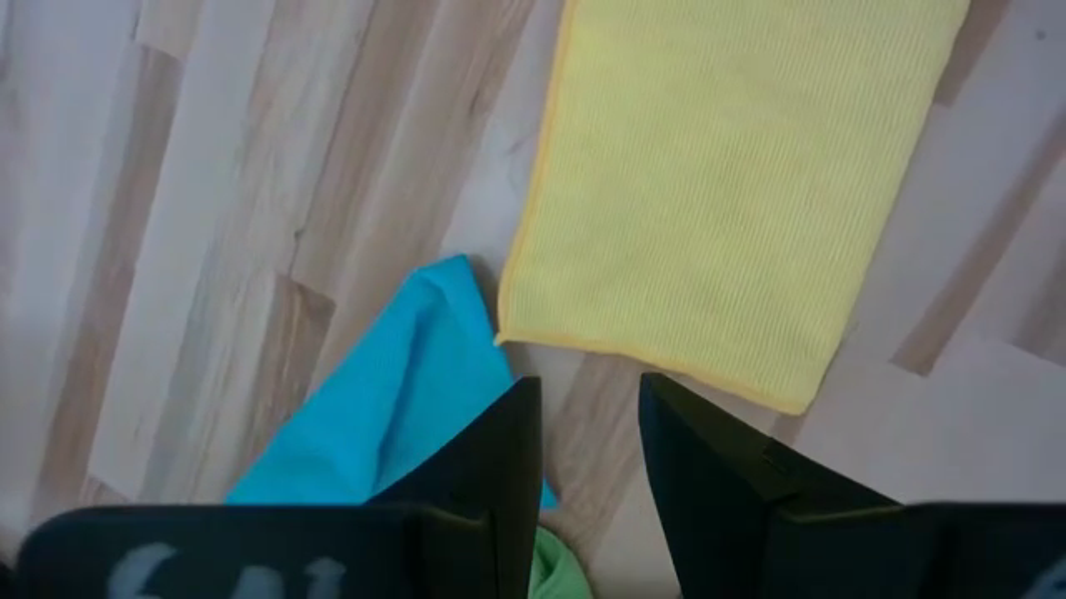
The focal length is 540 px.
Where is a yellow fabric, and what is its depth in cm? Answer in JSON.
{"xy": [738, 107], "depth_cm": 22.6}
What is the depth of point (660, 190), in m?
0.238
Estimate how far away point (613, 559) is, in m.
0.267
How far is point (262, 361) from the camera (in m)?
0.304
